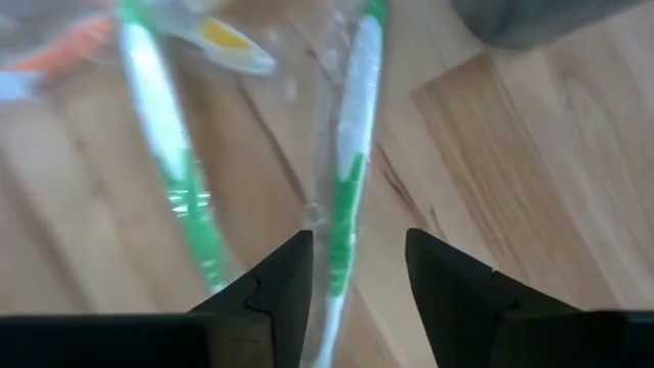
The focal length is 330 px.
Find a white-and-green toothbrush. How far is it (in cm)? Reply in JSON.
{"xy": [355, 127], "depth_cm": 12.3}
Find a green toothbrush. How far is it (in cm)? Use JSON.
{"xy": [157, 102], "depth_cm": 12.5}
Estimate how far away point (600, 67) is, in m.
0.111
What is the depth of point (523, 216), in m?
0.123
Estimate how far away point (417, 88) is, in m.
0.124
